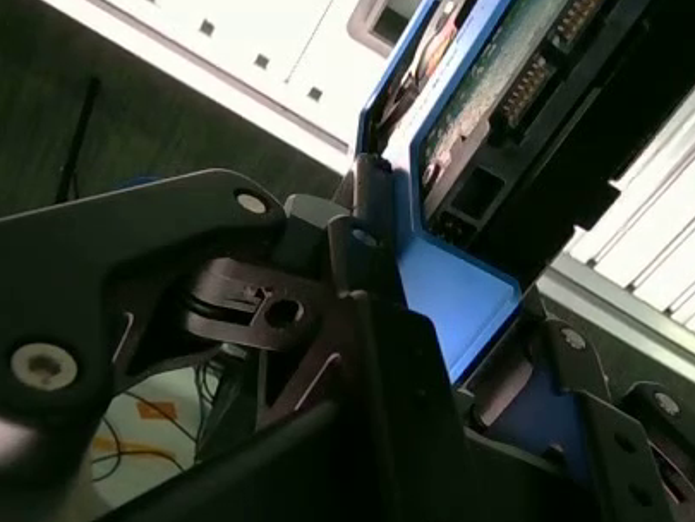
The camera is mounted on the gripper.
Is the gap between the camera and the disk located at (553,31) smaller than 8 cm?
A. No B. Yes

A. No

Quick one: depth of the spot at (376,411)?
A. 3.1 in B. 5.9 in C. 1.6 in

A. 3.1 in

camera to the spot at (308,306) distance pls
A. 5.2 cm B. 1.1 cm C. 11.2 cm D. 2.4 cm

C. 11.2 cm

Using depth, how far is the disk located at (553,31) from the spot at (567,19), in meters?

0.003 m

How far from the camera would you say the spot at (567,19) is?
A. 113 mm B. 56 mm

A. 113 mm

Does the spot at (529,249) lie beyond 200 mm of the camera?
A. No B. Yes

A. No

